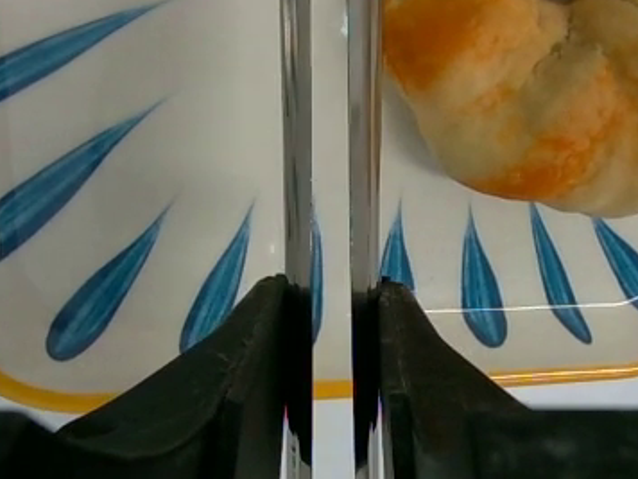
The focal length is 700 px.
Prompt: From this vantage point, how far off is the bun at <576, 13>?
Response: Close to 183 mm.

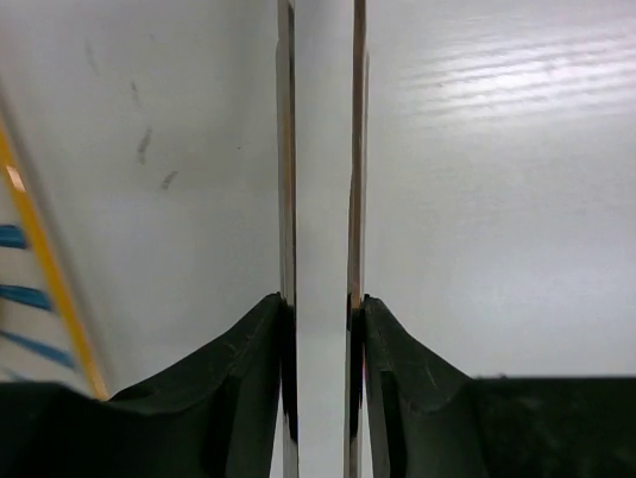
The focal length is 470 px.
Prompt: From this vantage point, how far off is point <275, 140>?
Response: Close to 193 mm.

